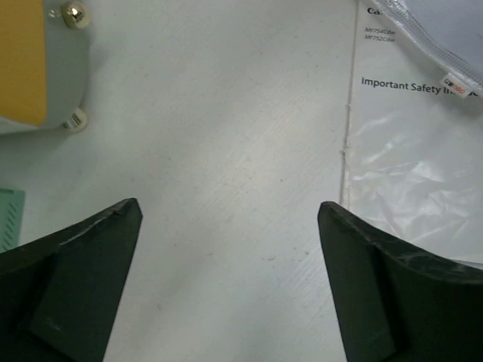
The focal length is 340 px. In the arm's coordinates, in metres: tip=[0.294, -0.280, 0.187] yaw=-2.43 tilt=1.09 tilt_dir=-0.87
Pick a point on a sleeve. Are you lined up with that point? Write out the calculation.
Sleeve: pixel (417, 160)
Spot straight below the gripper: (232, 225)
Offset right in the image ≈ 0.176 m
Offset up in the image ≈ 0.061 m
Image right, in the arm's axes = (cos(yaw), sin(yaw)) = (cos(-2.43), sin(-2.43)) = (-0.757, -0.653)
Image up, in the arm's axes = (-sin(yaw), cos(yaw)) = (0.653, -0.757)
Move = offset right × image right + offset up × image up = 0.176 × (-0.757, -0.653) + 0.061 × (0.653, -0.757) = (-0.093, -0.161) m
New position = tip + move = (0.294, -0.280) + (-0.093, -0.161) = (0.201, -0.441) m
Distance to move = √((-0.093)² + (-0.161)²) = 0.186 m
Lined up (within 0.02 m)? 0.186 ≥ 0.02, so no
